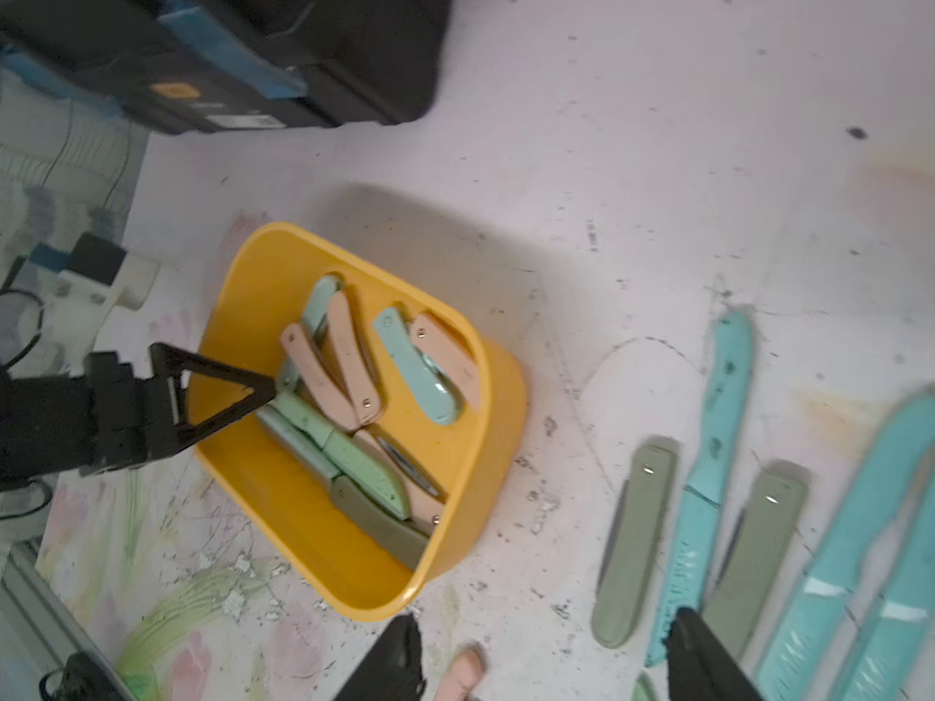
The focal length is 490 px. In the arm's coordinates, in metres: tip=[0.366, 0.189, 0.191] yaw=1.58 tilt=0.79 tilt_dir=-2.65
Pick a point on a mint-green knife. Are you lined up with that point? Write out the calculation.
Mint-green knife: at (922, 420)
Where the gripper would land if lowered straight down: (685, 544)
Gap right in the picture ~ 0.100 m
Gap up in the picture ~ 0.052 m
Picture right, in the arm's axes = (cos(yaw), sin(yaw)) = (cos(1.58), sin(1.58)) = (-0.009, 1.000)
Picture up, in the arm's axes = (-sin(yaw), cos(yaw)) = (-1.000, -0.009)
Move = gap right * picture right + gap up * picture up = 0.100 * (-0.009, 1.000) + 0.052 * (-1.000, -0.009) = (-0.053, 0.100) m
Goal = tip + move = (0.366, 0.189) + (-0.053, 0.100) = (0.313, 0.289) m
Distance to move = sqrt((-0.053)**2 + 0.100**2) = 0.113 m
Lined up (within 0.02 m)? 0.113 >= 0.02, so no
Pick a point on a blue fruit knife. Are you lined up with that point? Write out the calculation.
Blue fruit knife: at (892, 634)
Where the gripper would land if lowered straight down: (685, 544)
Gap right in the picture ~ 0.082 m
Gap up in the picture ~ -0.029 m
Picture right, in the arm's axes = (cos(yaw), sin(yaw)) = (cos(1.58), sin(1.58)) = (-0.009, 1.000)
Picture up, in the arm's axes = (-sin(yaw), cos(yaw)) = (-1.000, -0.009)
Move = gap right * picture right + gap up * picture up = 0.082 * (-0.009, 1.000) + (-0.029) * (-1.000, -0.009) = (0.028, 0.082) m
Goal = tip + move = (0.366, 0.189) + (0.028, 0.082) = (0.394, 0.271) m
Distance to move = sqrt(0.028**2 + 0.082**2) = 0.087 m
Lined up (within 0.02 m)? 0.087 >= 0.02, so no
